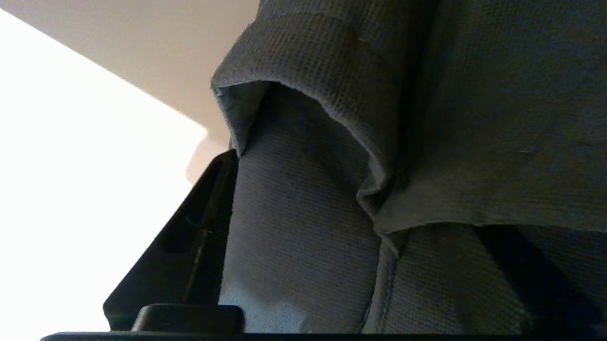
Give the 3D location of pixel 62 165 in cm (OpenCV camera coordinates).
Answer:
(-22.5, -0.4, 28.4)

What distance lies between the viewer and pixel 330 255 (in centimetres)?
12.0

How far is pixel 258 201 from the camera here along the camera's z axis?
12.9cm

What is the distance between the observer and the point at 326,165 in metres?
0.123

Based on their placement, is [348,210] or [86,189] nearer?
[348,210]

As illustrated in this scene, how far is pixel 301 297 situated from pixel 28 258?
0.323 m

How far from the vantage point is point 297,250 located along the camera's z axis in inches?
4.89

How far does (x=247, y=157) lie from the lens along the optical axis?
5.17 inches

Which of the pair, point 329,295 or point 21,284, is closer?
point 329,295

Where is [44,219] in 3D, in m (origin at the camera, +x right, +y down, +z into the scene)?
(-0.249, 0.048, 0.293)

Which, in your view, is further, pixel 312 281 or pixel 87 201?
pixel 87 201

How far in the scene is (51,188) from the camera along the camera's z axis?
28.9cm

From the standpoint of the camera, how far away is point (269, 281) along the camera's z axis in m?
0.129

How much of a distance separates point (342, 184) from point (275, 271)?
0.151ft

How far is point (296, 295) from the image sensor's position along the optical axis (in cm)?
12.6

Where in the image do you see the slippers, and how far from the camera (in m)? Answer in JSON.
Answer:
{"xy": [303, 228], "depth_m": 0.123}

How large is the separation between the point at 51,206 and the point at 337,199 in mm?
305

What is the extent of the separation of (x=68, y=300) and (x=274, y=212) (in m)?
0.274
